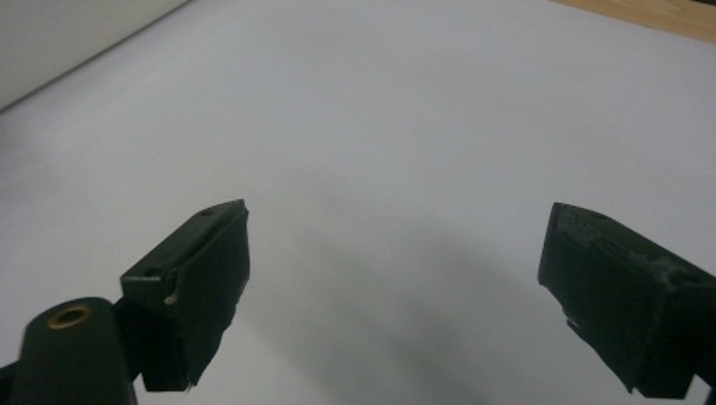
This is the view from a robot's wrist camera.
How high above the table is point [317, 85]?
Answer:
0.0 centimetres
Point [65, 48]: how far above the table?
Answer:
2.1 centimetres
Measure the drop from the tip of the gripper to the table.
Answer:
9.3 centimetres
